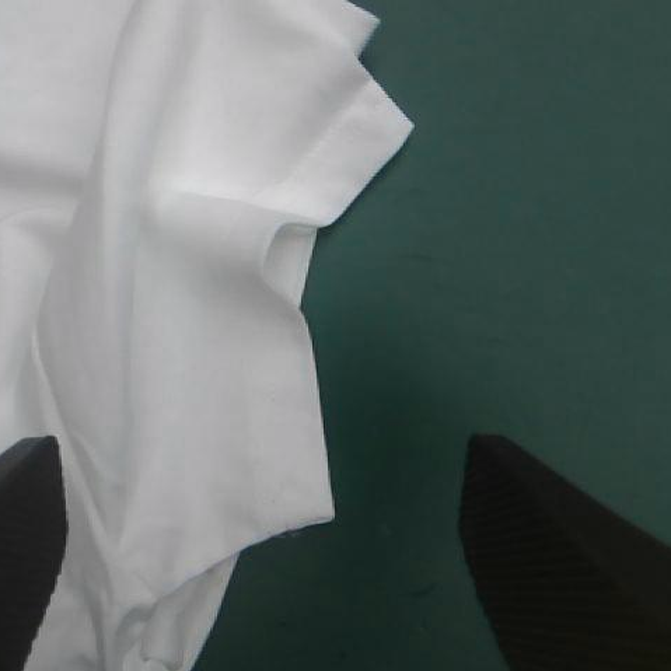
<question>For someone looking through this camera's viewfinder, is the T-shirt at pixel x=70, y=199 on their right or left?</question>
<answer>left</answer>
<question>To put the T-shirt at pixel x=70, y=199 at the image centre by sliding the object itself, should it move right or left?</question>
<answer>right</answer>
